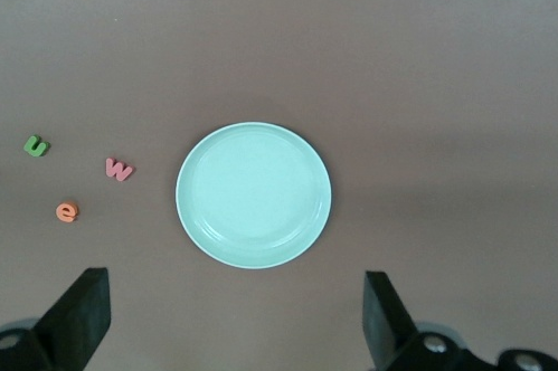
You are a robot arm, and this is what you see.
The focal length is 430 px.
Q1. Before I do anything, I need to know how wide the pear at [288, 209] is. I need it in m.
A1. No pear visible

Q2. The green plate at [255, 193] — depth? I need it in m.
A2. 0.575

